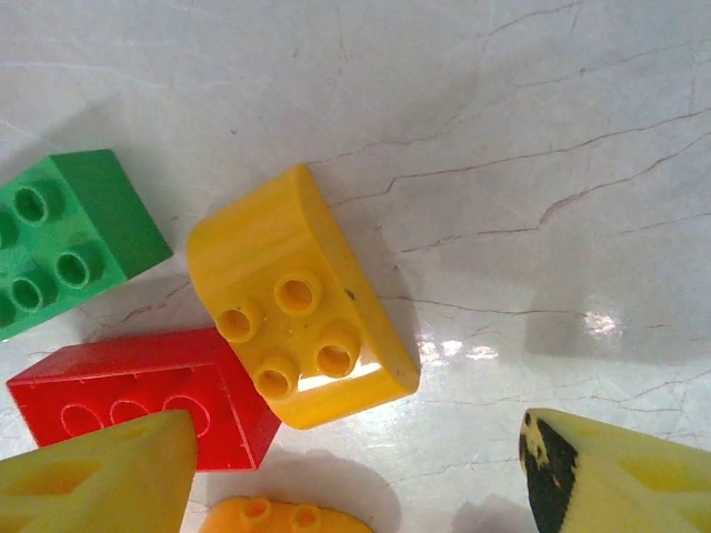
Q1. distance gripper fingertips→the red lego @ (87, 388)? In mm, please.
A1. 75

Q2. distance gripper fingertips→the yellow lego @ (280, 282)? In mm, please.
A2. 36

